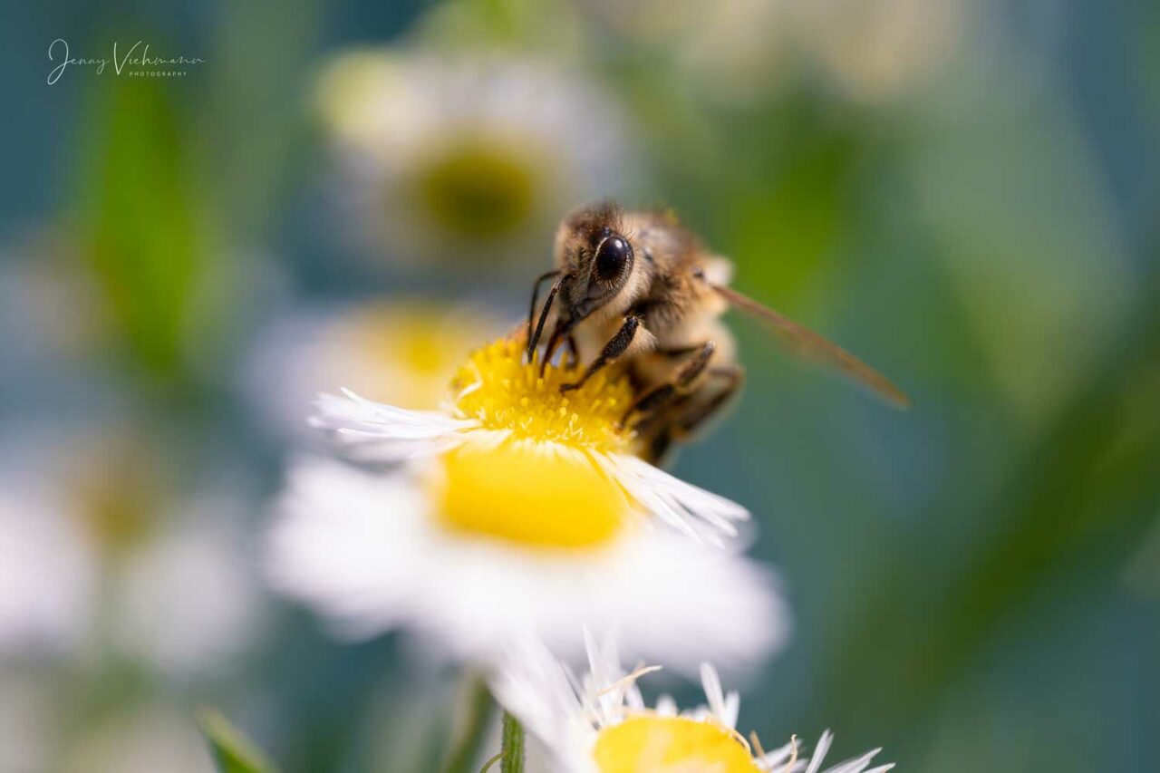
Which one's nearer, the daisy flower near 517,524 or the spot at pixel 650,88? Answer: daisy flower near 517,524
What is the depth value of the background flower near 468,151? [cm] Just the number. Answer: 11.1
Given the spot at pixel 781,149 and the bee near 659,322, return the one closer to the camera. Answer: bee near 659,322
How far away does the spot at pixel 554,607 sit from the point where this was shot? [cm] Just the number. Answer: 6.5
How far from the camera would you say the spot at pixel 1123,155 is? [cm] Just the number. Answer: 12.9
How far apart are the bee near 659,322 and the daisy flower near 517,524 in real space, point to point? [cm] Just the number. Answer: 0.8
Can you measure the background flower near 468,151 to the spot at pixel 781,149? [cm] Just the number. Answer: 1.8
